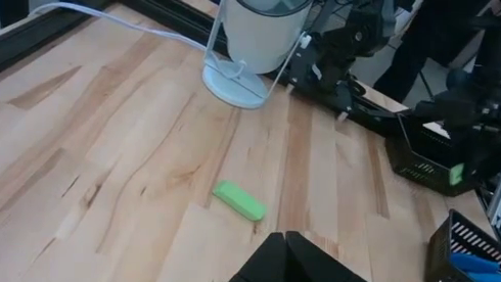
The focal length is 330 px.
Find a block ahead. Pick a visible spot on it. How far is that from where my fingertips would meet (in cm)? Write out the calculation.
Where the fingertips would meet: pixel (287, 244), depth ≈ 11.0 cm
Block ahead: pixel (239, 200), depth ≈ 35.3 cm
Forward = object depth - fingertip depth = 35.3 - 11.0 = 24.3 cm
Right of the fingertips ≈ -2.8 cm
Down from the fingertips ≈ -0.4 cm
Distance = √(forward² + right² + down²) = √(24.3² + (-2.8)² + (-0.4)²) = 24.5 cm
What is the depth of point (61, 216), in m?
0.270
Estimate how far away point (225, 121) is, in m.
0.444
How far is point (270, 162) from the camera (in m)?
0.429
